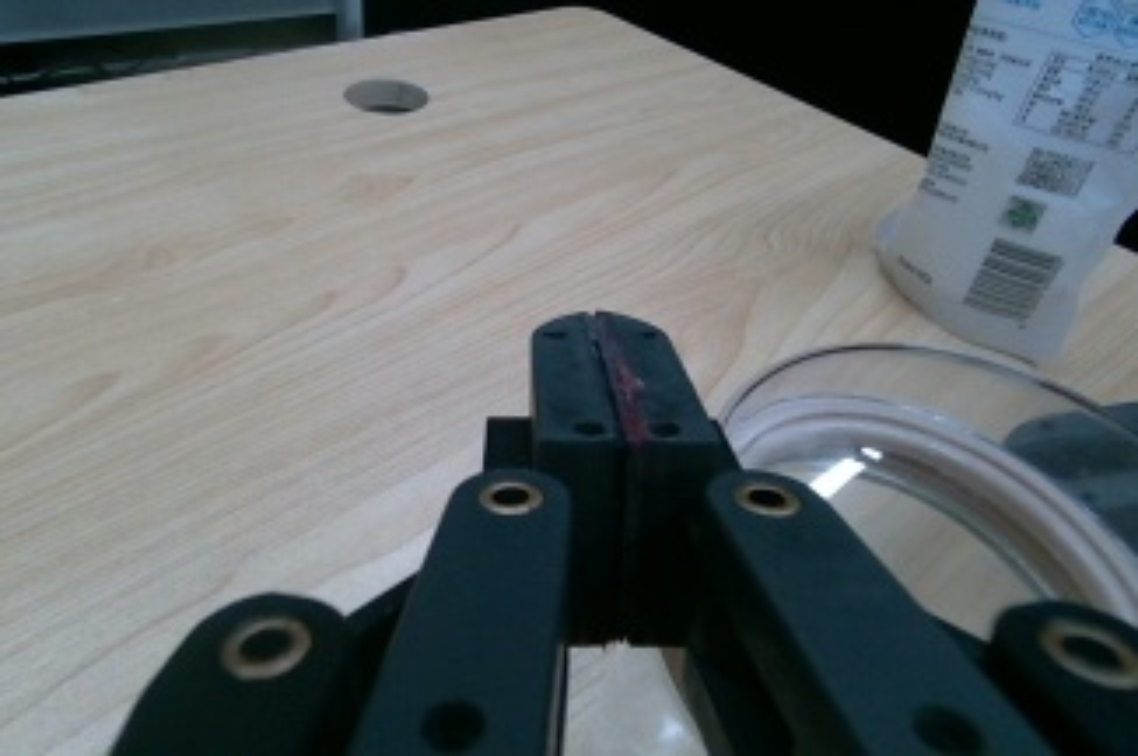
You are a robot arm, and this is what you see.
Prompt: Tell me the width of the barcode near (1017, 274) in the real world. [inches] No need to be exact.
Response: Just about 1 inch.

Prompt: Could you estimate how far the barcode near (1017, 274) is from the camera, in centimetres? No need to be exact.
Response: 30 centimetres from the camera.

